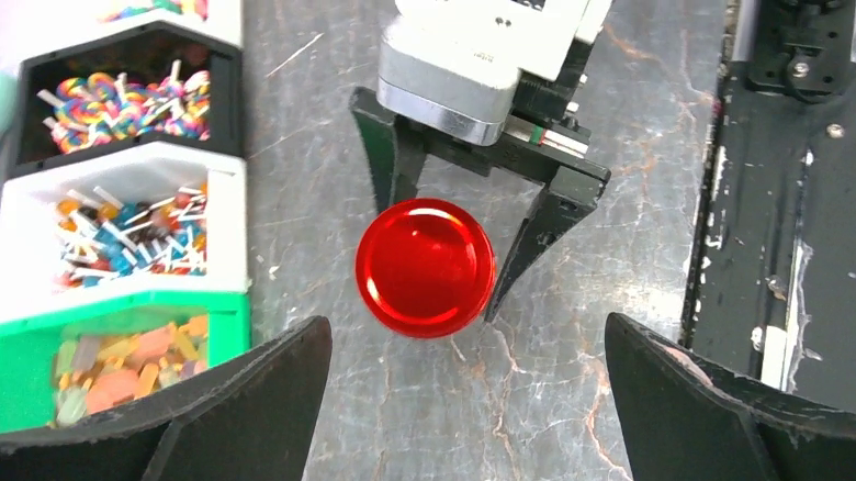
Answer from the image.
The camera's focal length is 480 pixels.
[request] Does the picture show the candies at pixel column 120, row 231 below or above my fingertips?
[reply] above
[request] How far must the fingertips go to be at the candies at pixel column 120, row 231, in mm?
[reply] 413
